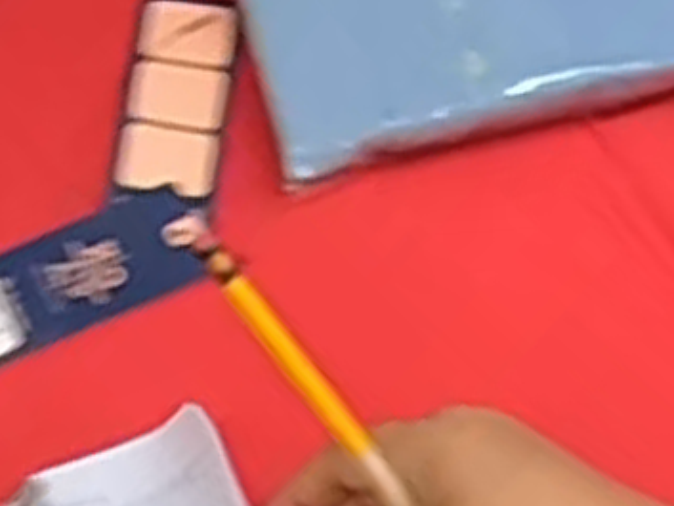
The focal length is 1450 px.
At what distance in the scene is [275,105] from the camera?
0.597 m

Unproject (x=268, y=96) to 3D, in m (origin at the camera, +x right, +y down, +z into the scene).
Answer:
(-0.029, -0.064, 0.599)

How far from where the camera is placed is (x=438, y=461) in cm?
47.7

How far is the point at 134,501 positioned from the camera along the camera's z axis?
0.505 meters

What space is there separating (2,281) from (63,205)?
41mm

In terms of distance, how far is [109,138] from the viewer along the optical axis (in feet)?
1.972

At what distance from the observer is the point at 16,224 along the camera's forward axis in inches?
22.84

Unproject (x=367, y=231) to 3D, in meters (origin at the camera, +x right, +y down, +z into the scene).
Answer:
(0.012, -0.008, 0.588)

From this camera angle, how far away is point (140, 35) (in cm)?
62.7

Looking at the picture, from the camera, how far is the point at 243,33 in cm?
61.8

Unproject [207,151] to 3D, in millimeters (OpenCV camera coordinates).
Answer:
(-54, -42, 602)

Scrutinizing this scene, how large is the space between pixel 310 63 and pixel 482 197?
0.289ft

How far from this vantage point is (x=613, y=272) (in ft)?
1.935

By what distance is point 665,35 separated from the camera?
60.9cm
